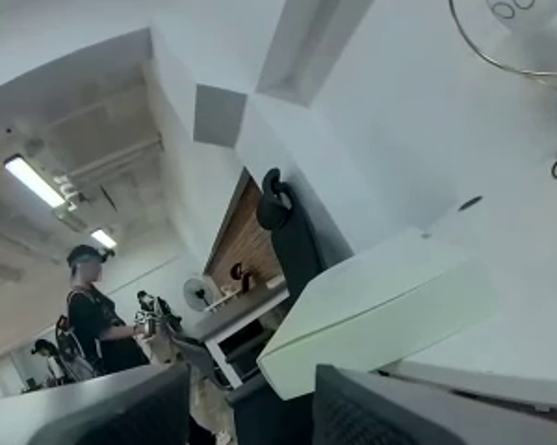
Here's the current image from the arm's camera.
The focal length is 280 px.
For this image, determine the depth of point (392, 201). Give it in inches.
approximately 37.2 in
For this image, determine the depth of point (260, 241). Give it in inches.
approximately 91.4 in
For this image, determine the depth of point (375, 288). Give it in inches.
approximately 11.7 in
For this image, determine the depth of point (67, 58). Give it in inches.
approximately 38.7 in
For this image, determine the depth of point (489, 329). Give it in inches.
approximately 8.0 in
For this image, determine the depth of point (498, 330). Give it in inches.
approximately 7.6 in
